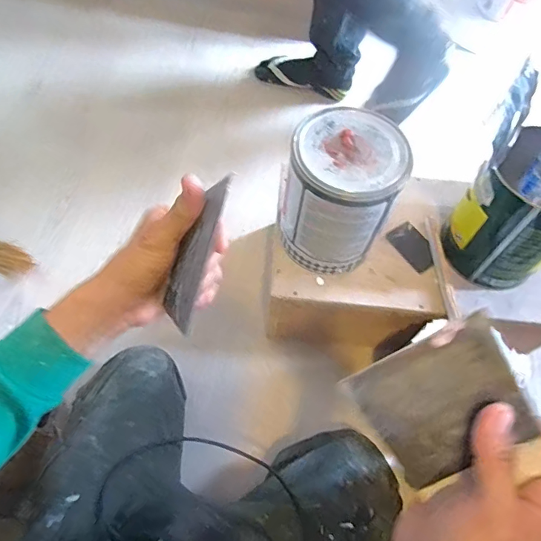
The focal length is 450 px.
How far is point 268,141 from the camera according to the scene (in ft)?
3.747

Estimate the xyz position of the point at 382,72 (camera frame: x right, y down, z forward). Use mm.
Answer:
(280, -493, 1122)

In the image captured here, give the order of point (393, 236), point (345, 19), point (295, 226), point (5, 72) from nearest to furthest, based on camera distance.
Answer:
point (295, 226), point (393, 236), point (345, 19), point (5, 72)

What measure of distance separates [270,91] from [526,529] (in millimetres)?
1155

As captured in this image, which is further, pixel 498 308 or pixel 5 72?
pixel 5 72

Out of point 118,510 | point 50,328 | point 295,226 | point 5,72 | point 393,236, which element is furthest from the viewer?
point 5,72

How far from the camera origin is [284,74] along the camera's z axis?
1.201 meters

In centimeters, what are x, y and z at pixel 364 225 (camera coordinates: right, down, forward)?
(13.0, -6.2, 61.9)

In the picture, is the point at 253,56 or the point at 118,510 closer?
the point at 118,510

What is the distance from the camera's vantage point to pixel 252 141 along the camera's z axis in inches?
44.95

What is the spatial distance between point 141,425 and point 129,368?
11.4cm

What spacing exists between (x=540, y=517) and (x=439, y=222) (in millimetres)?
602

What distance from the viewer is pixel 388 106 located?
1078 millimetres

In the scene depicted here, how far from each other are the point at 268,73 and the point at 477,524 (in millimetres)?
1199

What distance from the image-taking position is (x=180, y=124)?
114.3 centimetres

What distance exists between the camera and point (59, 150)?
1.144 m

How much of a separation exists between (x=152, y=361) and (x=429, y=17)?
2.859 ft

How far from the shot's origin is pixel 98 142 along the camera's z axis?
1142 mm

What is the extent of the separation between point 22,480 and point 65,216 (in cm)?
54.8

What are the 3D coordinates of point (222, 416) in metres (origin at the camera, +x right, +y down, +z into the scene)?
(-0.085, 0.262, 0.807)

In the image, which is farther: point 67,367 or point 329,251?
point 329,251

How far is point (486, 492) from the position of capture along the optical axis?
0.800 feet

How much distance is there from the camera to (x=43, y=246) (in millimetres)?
996
